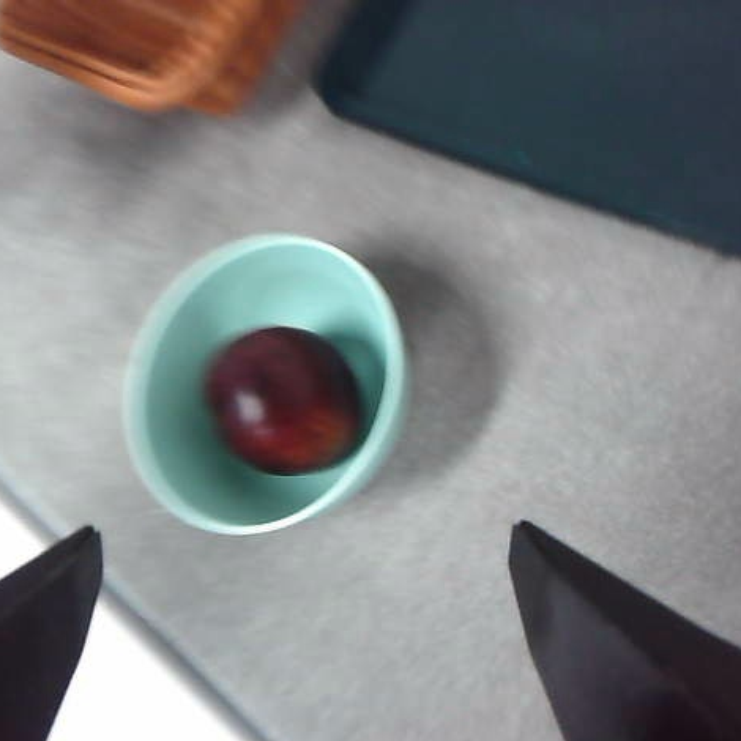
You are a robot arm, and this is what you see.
The alignment correction needed for the teal bowl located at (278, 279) in the gripper's own frame is 0.012 m left and 0.002 m up.
Along its own axes, the gripper should go toward the dark green tray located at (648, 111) by 0.138 m right and 0.068 m up.
The plum lies roughly 0.145 m from the fingertips.
